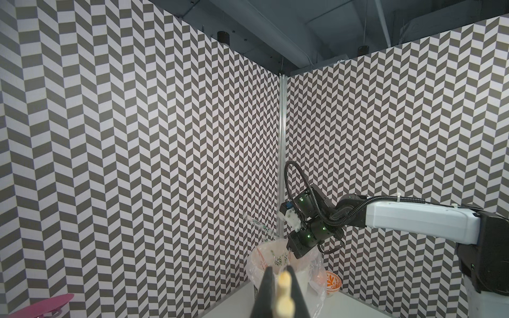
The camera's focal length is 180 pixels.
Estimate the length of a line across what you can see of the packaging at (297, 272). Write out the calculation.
Physical span ≈ 23.7 cm
Endpoints: (253, 250), (326, 288)
Span in the image = sqrt((326 - 253)^2 + (288 - 250)^2) = 82 px
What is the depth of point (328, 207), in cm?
41.1
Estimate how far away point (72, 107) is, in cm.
37.8
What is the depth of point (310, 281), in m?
0.501
